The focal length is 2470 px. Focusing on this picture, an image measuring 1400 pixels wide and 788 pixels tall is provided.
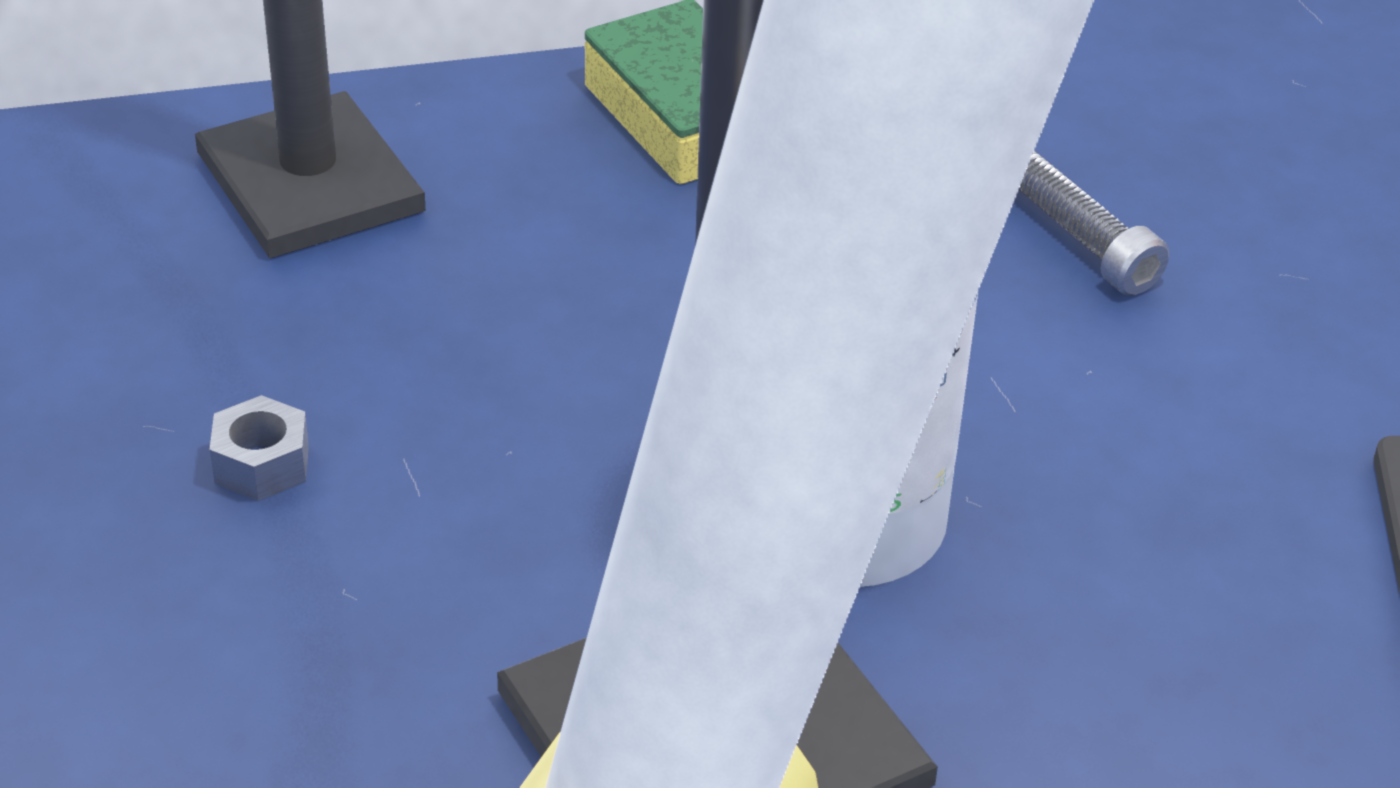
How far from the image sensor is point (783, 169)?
483 mm

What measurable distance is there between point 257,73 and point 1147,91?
64.1 cm

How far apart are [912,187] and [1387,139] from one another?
0.851 metres

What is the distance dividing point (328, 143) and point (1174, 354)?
411 mm

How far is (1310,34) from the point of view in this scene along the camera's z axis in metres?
1.331

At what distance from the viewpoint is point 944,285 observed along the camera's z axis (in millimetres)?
498

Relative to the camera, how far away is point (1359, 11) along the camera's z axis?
135.0cm

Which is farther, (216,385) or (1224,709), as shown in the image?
(216,385)

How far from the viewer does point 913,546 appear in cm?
101.0

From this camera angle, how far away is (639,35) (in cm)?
125.0

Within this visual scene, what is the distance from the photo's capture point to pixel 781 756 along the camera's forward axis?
0.629m

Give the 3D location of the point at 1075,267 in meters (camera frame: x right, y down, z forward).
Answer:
(0.179, -0.060, 1.175)

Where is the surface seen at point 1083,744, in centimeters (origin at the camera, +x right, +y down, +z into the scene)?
(14.8, 13.6, 95.4)

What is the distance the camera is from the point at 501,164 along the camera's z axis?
1.224m

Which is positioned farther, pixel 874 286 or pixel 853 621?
pixel 853 621

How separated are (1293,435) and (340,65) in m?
0.794

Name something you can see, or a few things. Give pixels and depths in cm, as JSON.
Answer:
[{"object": "bolt", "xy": [1097, 229], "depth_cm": 116.2}]

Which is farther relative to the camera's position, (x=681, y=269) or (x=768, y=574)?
(x=681, y=269)
